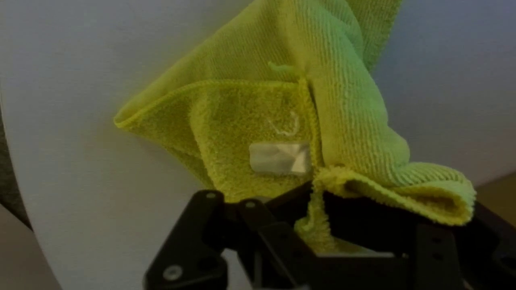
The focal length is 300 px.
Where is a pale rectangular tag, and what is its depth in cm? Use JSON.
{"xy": [280, 158], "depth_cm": 18.0}
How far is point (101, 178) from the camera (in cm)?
28.6
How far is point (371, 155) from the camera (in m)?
0.119
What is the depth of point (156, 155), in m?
0.265
